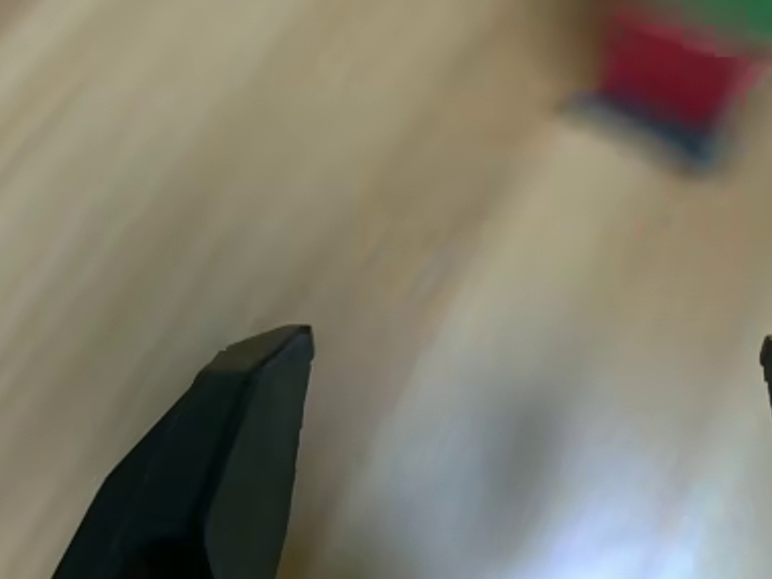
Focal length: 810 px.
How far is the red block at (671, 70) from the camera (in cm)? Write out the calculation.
Physical size: about 3.8 cm
Opposite edges: (605, 43), (737, 97)
Apparent size = sqrt((737 - 605)^2 + (97 - 43)^2) = 143 px
Depth = focal length * physical size / apparent size = 810 * 3.8 / 143 = 21.5 cm
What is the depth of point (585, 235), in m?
0.23
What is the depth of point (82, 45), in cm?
21.4
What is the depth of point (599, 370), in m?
0.22
